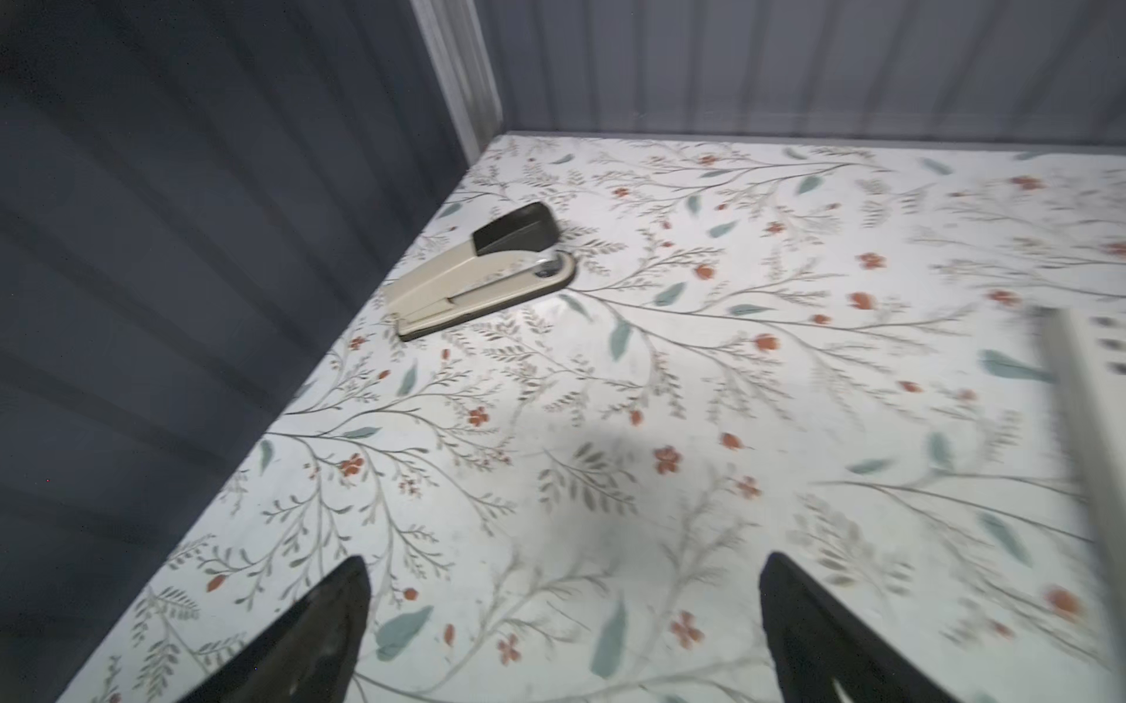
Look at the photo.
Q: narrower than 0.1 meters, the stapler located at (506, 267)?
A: yes
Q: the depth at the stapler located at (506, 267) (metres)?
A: 0.305 meters, roughly.
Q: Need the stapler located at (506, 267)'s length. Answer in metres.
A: Estimated 0.140 meters.
